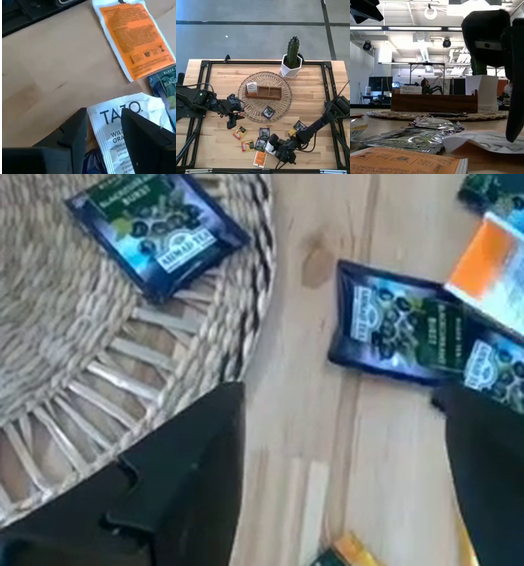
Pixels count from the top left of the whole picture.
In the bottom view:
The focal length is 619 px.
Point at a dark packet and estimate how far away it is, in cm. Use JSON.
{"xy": [157, 220], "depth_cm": 32.5}
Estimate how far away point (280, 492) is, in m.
0.294
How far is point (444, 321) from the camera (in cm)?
34.6
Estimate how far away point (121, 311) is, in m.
0.309
